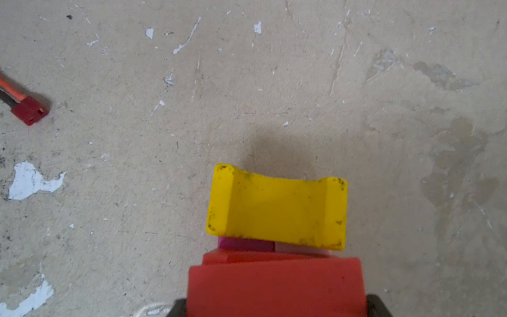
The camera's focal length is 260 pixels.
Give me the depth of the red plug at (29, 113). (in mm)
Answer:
The red plug at (29, 113) sits 163 millimetres from the camera.
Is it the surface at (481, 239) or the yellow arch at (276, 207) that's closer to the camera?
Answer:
When the surface at (481, 239) and the yellow arch at (276, 207) are compared by distance to the camera, the closer is the yellow arch at (276, 207).
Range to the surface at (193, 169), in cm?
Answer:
Seen from the camera, the surface at (193, 169) lies at a depth of 16.0 centimetres.
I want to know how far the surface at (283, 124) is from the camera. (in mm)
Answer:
The estimated depth of the surface at (283, 124) from the camera is 164 millimetres.
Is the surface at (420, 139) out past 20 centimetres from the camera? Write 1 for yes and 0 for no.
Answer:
0
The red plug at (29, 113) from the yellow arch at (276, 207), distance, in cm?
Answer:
The distance from the red plug at (29, 113) to the yellow arch at (276, 207) is 15.3 centimetres.
